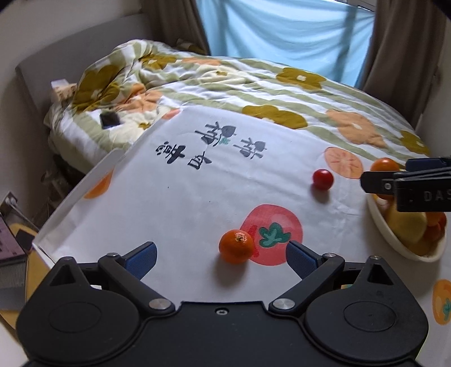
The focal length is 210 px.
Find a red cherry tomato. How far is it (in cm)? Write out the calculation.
Location: (322, 179)
Edges: (323, 168), (323, 192)
Apparent size = 192 - 168 = 24 px
True size ≈ 3.4 cm
Distance from the camera = focal length · true size / apparent size = 210 · 3.4 / 24 = 29.8 cm
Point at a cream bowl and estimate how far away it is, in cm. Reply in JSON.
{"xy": [394, 240], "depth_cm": 19.8}
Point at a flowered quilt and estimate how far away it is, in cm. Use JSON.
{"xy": [253, 84], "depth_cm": 94.1}
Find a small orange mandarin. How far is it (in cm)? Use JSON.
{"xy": [236, 246], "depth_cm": 20.9}
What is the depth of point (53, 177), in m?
0.931
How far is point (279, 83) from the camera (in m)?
0.962
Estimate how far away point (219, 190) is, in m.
0.289
